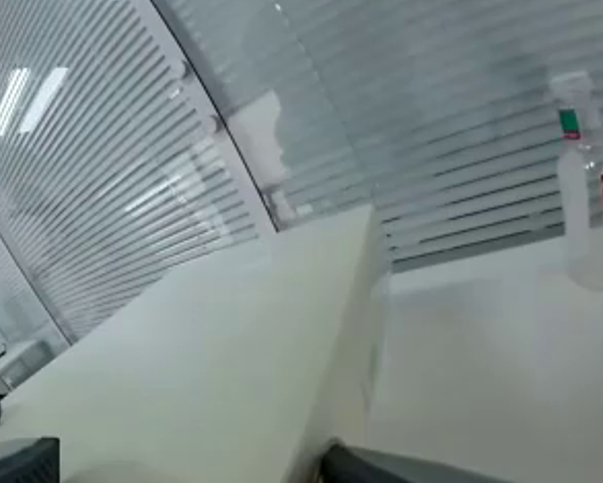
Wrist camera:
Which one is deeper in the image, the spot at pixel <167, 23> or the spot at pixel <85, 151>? spot at pixel <85, 151>
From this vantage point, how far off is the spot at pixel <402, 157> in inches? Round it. 19
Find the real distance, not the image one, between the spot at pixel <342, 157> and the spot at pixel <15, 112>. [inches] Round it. 35
